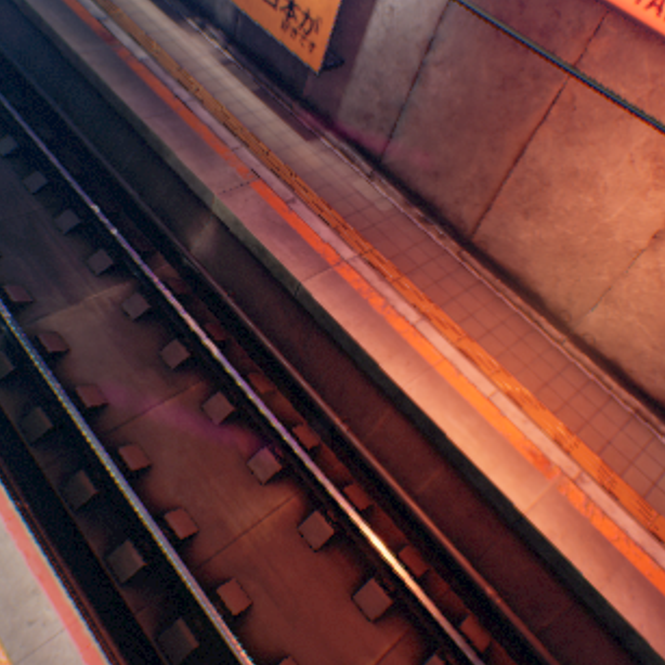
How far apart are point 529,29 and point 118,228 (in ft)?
22.1

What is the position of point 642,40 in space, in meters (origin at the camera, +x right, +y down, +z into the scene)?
(3.50, -3.35, 7.81)

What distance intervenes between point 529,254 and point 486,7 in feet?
11.4

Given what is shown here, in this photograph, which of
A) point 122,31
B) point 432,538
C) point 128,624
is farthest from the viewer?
point 122,31

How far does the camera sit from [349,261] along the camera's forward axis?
10149 millimetres

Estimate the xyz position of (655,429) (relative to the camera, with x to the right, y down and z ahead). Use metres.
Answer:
(4.30, 1.25, 9.82)

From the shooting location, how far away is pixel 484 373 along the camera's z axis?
31.4 feet

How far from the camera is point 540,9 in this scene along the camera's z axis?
8.43 m

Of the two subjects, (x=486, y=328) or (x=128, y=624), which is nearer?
(x=128, y=624)

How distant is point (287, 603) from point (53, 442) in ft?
11.1

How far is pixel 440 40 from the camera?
376 inches

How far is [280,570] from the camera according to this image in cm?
843

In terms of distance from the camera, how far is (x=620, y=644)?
8.31 m

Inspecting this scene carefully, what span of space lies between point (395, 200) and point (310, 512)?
5.15 meters

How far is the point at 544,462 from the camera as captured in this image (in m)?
8.96

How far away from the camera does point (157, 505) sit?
27.7 ft

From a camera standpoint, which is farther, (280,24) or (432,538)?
(280,24)

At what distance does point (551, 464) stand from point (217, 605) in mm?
4325

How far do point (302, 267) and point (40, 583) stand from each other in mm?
5166

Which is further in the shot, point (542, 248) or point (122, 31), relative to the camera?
point (122, 31)

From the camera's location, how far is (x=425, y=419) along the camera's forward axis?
29.4ft

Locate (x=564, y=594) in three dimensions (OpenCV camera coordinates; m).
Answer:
(2.63, 2.96, 8.55)

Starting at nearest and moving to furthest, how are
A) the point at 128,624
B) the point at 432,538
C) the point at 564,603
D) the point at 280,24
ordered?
1. the point at 128,624
2. the point at 564,603
3. the point at 432,538
4. the point at 280,24
